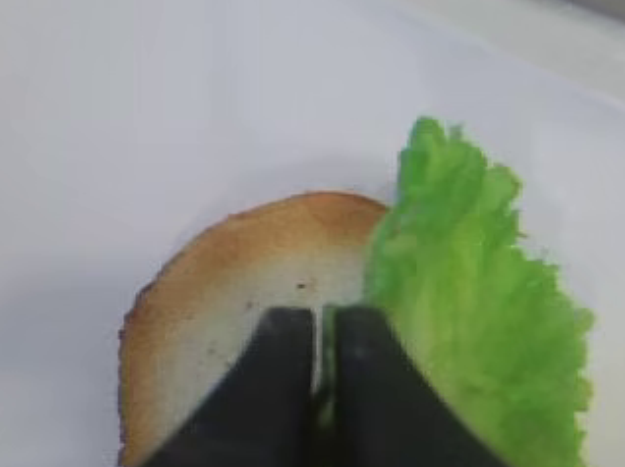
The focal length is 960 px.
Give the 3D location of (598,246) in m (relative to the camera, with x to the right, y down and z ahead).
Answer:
(0.064, 0.003, 0.214)

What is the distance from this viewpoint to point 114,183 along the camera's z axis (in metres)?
0.264

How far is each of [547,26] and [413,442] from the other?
0.532 feet

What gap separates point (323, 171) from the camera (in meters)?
0.241

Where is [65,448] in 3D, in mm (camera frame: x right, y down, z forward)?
(-65, 57, 259)

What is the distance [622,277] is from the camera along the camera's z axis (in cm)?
21.1

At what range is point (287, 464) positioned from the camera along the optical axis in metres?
0.082

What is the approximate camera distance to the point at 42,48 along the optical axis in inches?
11.01

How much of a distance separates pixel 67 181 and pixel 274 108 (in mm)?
65

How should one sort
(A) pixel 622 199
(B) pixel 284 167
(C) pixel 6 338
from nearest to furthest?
(A) pixel 622 199, (B) pixel 284 167, (C) pixel 6 338

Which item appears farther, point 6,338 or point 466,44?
point 6,338

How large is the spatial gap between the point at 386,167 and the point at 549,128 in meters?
0.040

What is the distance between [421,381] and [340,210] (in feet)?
0.396

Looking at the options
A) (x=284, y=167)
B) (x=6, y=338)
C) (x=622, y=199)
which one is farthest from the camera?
(x=6, y=338)

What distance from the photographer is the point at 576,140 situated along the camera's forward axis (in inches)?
8.62

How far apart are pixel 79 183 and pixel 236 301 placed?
0.076 m

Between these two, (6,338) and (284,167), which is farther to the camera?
(6,338)

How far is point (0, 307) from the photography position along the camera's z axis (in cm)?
27.3

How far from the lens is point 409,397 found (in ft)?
0.307

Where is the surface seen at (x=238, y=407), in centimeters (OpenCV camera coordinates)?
(-0.7, 1.6, 9.2)

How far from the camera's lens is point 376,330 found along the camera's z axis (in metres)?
0.111

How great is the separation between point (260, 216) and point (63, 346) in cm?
7.7

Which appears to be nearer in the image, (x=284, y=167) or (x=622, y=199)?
(x=622, y=199)
